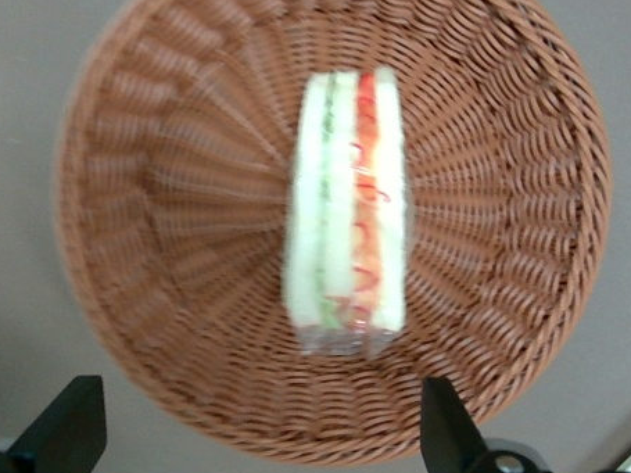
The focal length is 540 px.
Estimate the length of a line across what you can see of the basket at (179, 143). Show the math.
Actual span ≈ 28.9 cm
Edges: (82, 302), (584, 75)
Apparent span = √((584 - 82)² + (302 - 75)²) = 551 px
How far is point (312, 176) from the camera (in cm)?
24.7
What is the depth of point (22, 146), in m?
0.334
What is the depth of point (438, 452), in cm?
12.6
